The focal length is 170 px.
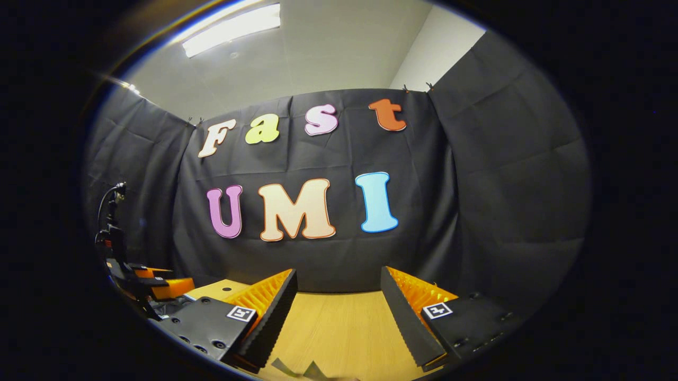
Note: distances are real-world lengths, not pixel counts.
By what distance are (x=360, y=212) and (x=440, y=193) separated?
1.436 ft

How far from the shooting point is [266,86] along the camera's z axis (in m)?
1.704

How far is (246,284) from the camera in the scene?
69.9cm

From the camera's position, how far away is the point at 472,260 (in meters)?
0.592

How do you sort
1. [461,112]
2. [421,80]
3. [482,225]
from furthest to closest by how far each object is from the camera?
1. [421,80]
2. [461,112]
3. [482,225]

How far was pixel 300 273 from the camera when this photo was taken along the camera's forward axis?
69.9cm

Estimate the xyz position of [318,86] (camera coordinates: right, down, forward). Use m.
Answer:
(-0.291, -1.714, 1.896)

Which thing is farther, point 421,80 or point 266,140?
point 421,80

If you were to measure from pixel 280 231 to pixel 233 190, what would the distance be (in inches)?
13.97

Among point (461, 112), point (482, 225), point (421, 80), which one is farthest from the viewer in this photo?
point (421, 80)

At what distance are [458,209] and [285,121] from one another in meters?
1.126

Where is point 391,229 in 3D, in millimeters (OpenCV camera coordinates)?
(235, 177, 721)

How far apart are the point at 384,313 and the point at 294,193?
70.7cm

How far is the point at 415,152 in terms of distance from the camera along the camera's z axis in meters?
0.800

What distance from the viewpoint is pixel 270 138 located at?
848 millimetres

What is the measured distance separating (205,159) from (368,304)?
130.2 cm

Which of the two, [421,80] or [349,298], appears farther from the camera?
[421,80]

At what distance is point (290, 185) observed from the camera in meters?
0.782

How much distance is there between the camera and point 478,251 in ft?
1.877

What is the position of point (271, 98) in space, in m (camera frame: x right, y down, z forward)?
(-0.999, -1.629, 2.000)

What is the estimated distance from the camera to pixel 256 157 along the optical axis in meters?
0.820

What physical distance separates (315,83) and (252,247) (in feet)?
7.587

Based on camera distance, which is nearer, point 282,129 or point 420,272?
point 420,272
